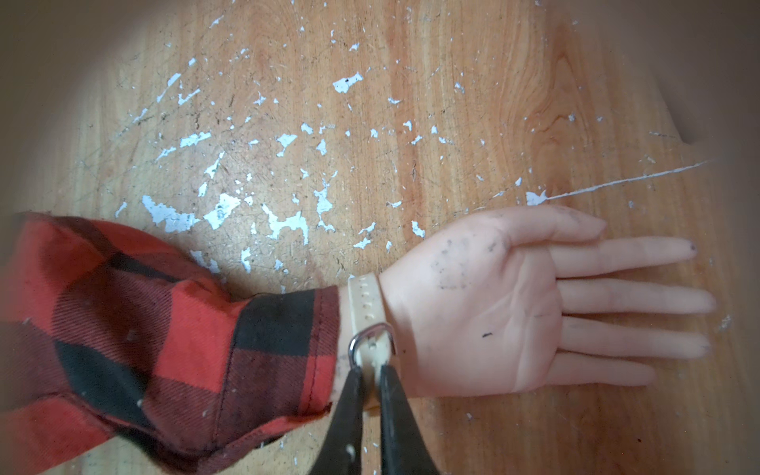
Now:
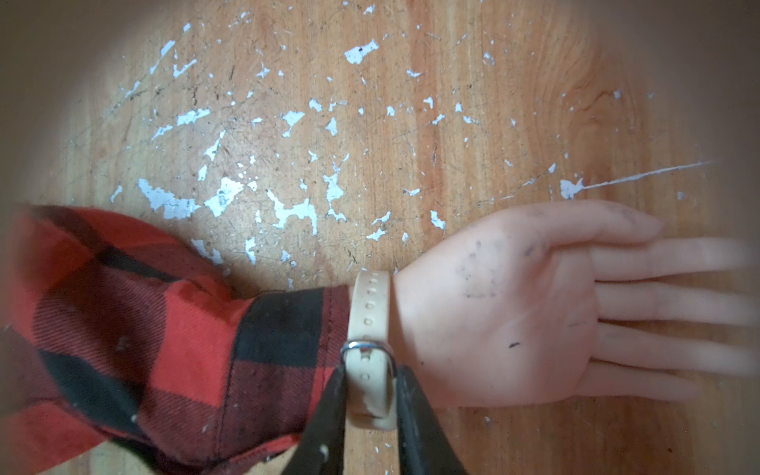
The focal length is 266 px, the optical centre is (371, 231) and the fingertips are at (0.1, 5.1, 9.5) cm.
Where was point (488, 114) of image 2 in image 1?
[460, 135]
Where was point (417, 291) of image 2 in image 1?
[398, 285]
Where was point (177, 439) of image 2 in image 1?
[178, 423]
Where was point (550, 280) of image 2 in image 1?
[515, 275]
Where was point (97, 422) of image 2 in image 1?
[102, 411]
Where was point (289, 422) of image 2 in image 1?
[282, 409]
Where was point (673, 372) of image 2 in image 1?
[632, 359]
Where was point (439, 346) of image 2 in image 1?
[419, 335]
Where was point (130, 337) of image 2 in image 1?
[137, 330]
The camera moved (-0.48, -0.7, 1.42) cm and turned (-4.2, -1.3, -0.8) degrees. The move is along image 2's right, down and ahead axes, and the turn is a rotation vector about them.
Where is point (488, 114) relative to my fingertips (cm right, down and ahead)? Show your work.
Match in image 1: (460, 135)
Lens distortion: small
With the camera's turn undone = (460, 135) rotated by (4.2, 1.3, 0.8) degrees = (471, 113)
Parallax in x = 471 - 488 = -17 px
Pixels from centre = 471 - 371 = 100 px
Depth = (focal length × move right - pixels from centre × move ahead) / parallax = (266 × (-0.48) - 100 × 1.42) / (-17) = (-127.68 - 142) / (-17) = -269.68 / (-17) = 15.9 cm
Right of the camera ≈ 7.0 cm
Down from the camera ≈ -6.5 cm
Offset = (right, down, depth) - fingertips = (7.0, -6.5, 15.9) - (0.1, 5.1, 9.5) = (6.9, -11.6, 6.4) cm
Would the fingertips close on that exact spot? no
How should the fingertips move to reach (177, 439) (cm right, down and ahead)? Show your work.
Match in image 1: (178, 423)
Lens distortion: small
With the camera's turn undone = (178, 423) rotated by (4.2, 1.3, 0.8) degrees = (193, 390)
Parallax in y = 390 - 439 = -49 px
Pixels from centre = 390 - 231 = 159 px
Depth = (focal length × move down - pixels from centre × move ahead) / parallax = (266 × (-0.7) - 159 × 1.42) / (-49) = (-186.2 - 225.78) / (-49) = -411.98 / (-49) = 8.4 cm
Right of the camera ≈ -6.1 cm
Down from the camera ≈ 6.1 cm
Offset = (right, down, depth) - fingertips = (-6.1, 6.1, 8.4) - (0.1, 5.1, 9.5) = (-6.2, 1.0, -1.1) cm
Would the fingertips close on that exact spot? no
